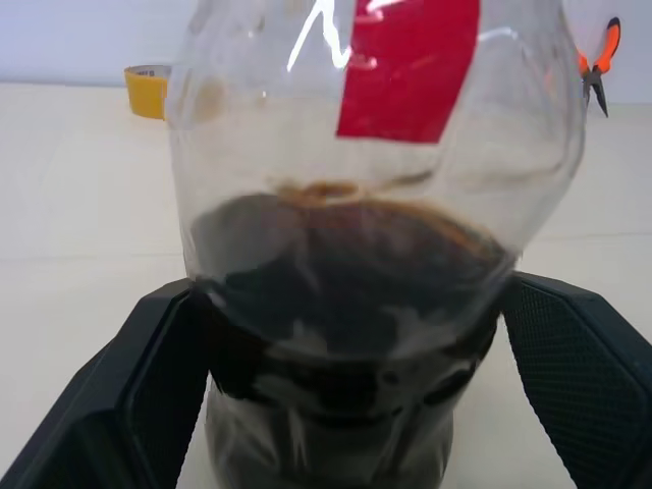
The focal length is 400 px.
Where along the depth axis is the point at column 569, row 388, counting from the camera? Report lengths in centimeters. 7 cm
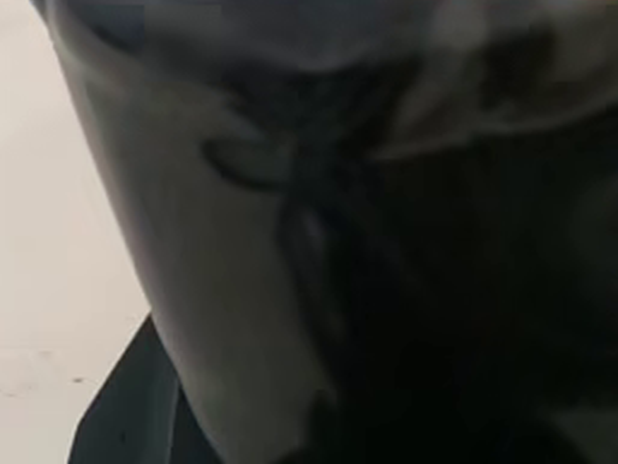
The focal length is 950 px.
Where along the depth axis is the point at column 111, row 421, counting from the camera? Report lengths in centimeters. 7 cm
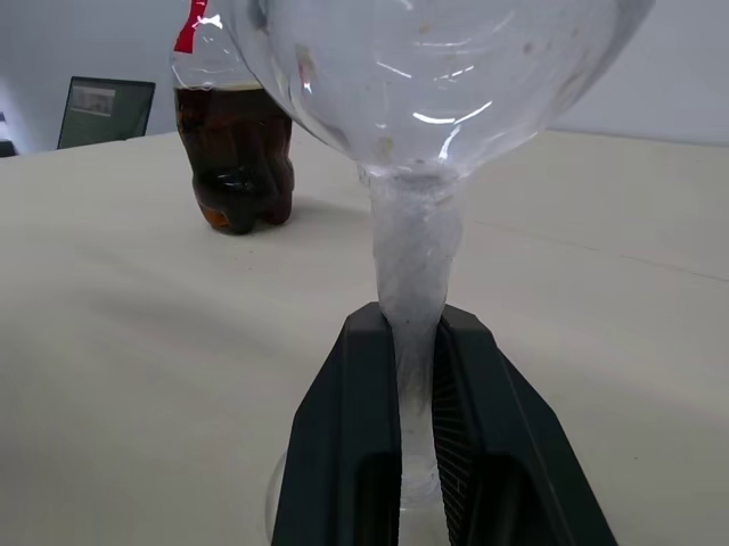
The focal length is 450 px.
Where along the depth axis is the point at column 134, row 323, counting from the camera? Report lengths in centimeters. 21 cm
